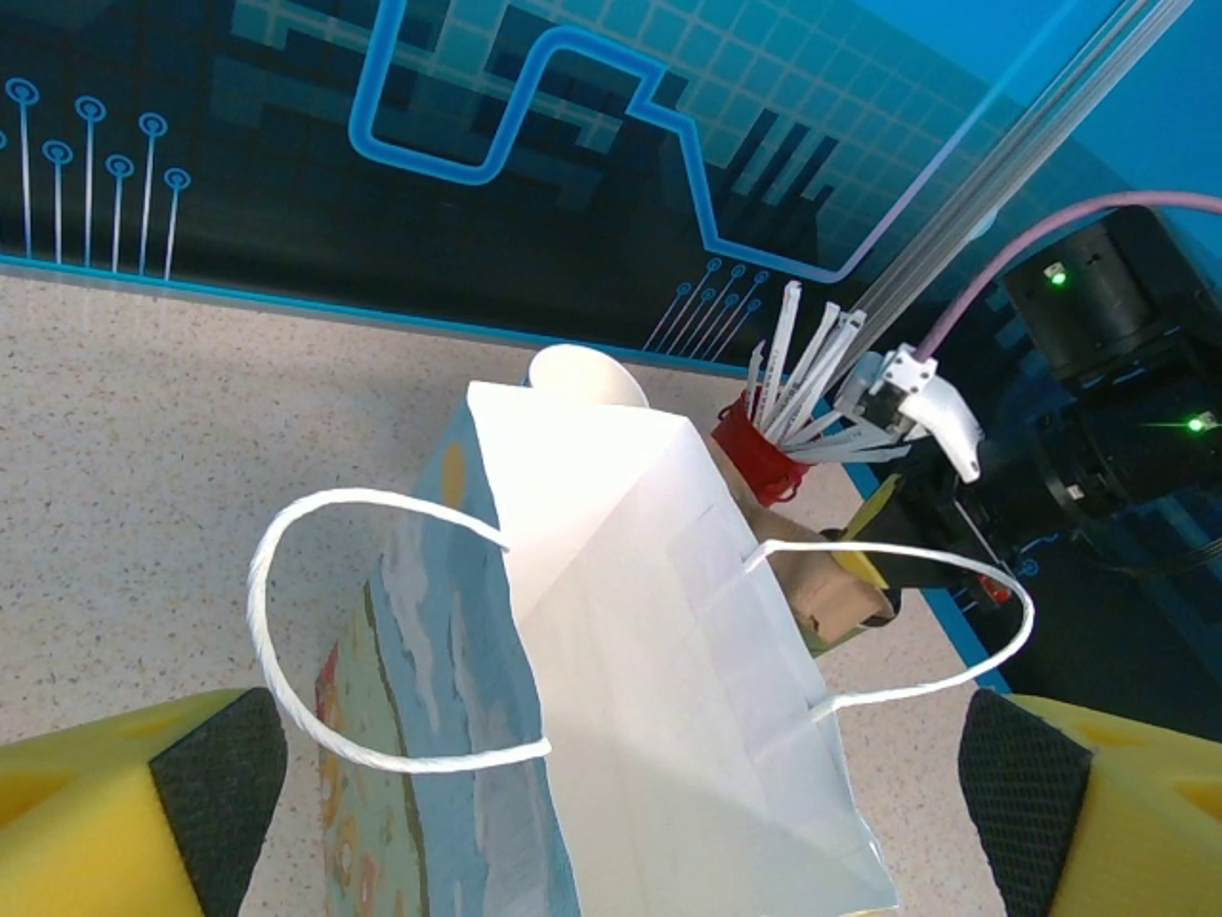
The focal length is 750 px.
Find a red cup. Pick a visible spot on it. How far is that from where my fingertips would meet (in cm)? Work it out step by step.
Where the fingertips would meet: pixel (621, 730), depth ~ 9.3 cm
Red cup: pixel (770, 472), depth ~ 67.5 cm
Forward = object depth - fingertip depth = 67.5 - 9.3 = 58.2 cm
Right of the fingertips ~ 14.3 cm
Down from the fingertips ~ -2.0 cm
Total distance = sqrt(forward**2 + right**2 + down**2) = sqrt(58.2**2 + 14.3**2 + (-2.0)**2) = 60.0 cm
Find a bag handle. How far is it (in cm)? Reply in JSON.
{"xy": [837, 702], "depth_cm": 26.9}
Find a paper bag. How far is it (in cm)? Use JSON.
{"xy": [617, 635], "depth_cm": 37.8}
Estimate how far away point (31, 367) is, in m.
0.501
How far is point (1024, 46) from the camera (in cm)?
72.9
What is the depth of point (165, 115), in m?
0.529
